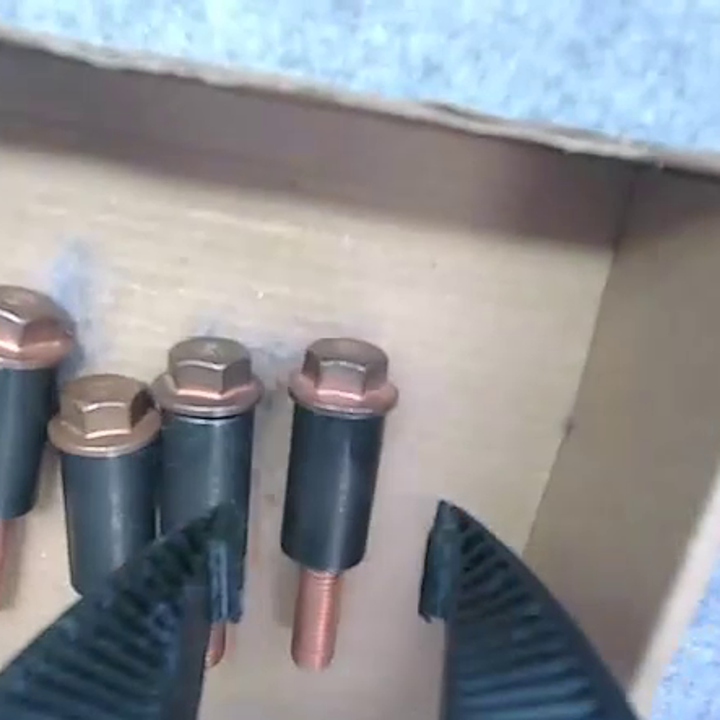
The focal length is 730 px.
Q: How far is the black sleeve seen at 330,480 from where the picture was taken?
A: ~0.136 meters.
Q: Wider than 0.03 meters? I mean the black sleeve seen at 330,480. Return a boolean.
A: False
